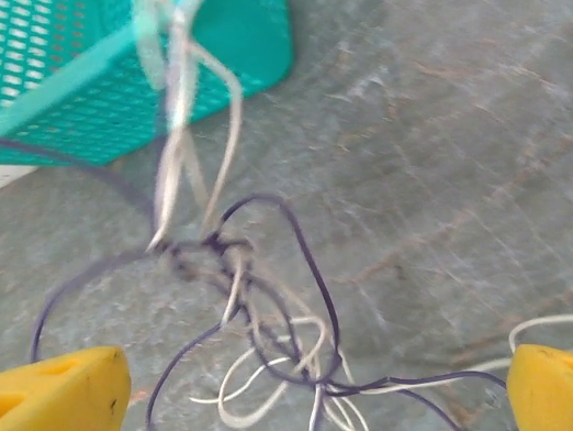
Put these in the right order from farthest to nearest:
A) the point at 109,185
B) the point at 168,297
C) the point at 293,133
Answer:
the point at 109,185 > the point at 168,297 > the point at 293,133

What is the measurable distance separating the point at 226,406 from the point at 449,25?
229 mm

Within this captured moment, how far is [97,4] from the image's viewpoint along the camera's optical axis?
39.2cm

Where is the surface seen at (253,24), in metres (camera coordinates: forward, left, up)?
(0.205, 0.016, 0.092)

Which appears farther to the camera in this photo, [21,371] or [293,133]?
[293,133]

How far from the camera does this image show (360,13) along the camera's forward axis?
0.780 ft

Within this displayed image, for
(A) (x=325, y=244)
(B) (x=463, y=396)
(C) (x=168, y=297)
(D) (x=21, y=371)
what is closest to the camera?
(D) (x=21, y=371)

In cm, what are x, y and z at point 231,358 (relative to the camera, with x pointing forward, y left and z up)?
(24.0, 3.0, -7.9)

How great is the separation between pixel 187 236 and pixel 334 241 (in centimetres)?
10.5

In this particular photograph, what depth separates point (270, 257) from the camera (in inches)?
9.39

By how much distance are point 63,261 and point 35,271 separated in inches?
1.47

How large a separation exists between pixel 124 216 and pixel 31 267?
0.120 metres

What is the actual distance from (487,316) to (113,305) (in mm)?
242

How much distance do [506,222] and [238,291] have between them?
142mm

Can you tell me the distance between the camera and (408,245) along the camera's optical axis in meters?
0.196

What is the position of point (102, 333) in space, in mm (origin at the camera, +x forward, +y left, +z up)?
(304, 126, -81)

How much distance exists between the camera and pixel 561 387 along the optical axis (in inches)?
2.85

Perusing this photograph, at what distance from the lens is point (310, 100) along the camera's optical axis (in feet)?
0.803

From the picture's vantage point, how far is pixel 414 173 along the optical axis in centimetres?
20.1

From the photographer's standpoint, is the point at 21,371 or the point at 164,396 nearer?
the point at 21,371

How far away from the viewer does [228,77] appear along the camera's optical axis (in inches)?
8.83

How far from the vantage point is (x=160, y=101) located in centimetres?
24.2

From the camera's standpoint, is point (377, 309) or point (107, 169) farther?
point (107, 169)
